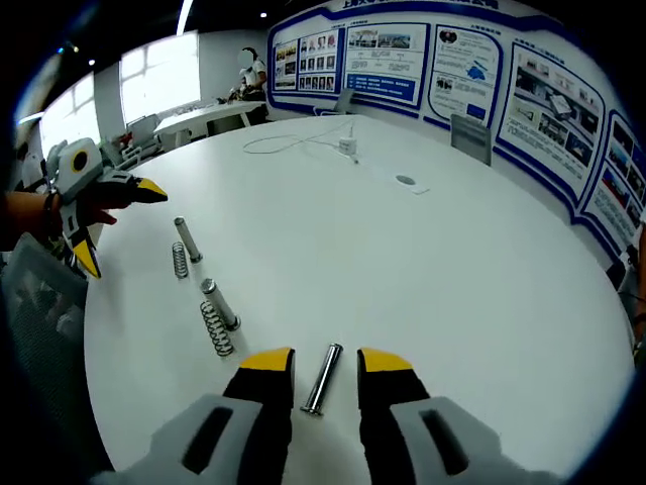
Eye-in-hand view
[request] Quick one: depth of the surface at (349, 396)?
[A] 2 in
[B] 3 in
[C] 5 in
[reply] C
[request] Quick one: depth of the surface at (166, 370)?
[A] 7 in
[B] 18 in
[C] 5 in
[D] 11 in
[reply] C
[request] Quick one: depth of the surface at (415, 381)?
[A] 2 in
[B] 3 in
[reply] B
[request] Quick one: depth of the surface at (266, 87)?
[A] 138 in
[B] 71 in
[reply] A
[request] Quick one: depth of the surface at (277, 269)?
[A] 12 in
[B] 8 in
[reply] B
